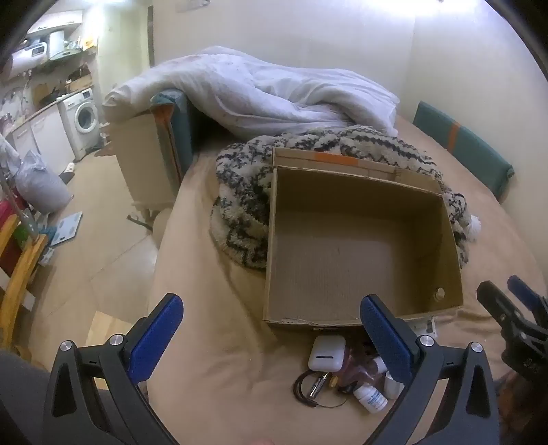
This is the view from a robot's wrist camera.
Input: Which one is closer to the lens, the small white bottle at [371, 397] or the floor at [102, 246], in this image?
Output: the small white bottle
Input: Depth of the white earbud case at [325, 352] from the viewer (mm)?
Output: 224 millimetres
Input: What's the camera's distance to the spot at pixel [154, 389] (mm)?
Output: 184 millimetres
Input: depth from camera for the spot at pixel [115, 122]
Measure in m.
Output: 0.553 metres
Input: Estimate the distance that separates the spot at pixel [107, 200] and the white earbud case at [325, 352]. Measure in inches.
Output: 61.0 inches
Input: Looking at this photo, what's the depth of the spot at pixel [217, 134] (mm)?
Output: 641 millimetres
